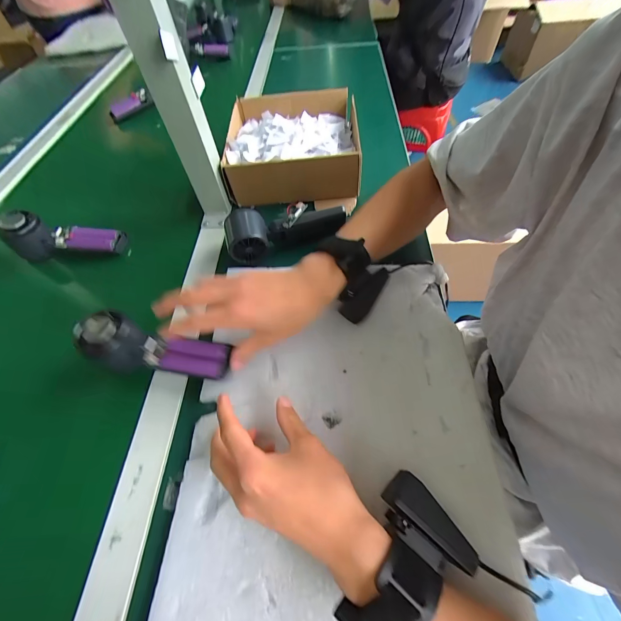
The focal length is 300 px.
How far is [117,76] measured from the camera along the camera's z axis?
2.060ft

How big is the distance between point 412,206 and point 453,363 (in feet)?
0.628

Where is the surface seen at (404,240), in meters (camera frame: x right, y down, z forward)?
(0.116, -0.086, 0.368)

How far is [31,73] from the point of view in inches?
37.52

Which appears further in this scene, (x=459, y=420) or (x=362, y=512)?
(x=459, y=420)

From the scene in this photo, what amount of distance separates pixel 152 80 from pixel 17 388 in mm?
547

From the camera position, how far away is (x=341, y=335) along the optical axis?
1.101 ft

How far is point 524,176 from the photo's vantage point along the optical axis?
0.806 ft

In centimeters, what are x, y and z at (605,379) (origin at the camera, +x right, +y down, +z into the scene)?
(18.8, 4.4, 19.1)

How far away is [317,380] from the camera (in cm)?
31.8

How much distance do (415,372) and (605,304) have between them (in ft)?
0.521

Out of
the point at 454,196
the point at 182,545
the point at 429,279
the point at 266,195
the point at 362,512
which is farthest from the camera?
the point at 266,195

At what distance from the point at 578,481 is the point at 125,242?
58.9 centimetres

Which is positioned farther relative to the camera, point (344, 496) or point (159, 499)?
point (159, 499)

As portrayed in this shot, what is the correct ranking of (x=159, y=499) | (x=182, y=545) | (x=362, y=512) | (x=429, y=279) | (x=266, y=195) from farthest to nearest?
(x=266, y=195), (x=429, y=279), (x=159, y=499), (x=182, y=545), (x=362, y=512)

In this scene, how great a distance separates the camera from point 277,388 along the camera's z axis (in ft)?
1.036

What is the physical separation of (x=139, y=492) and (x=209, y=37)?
1.258 meters

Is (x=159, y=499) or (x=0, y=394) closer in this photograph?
(x=159, y=499)

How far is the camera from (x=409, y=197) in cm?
36.3

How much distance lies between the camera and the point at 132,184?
37.85 inches

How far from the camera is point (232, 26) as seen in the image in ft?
3.018

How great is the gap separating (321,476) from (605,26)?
0.343 meters

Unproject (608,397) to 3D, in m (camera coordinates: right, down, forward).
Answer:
(0.186, 0.054, 0.186)
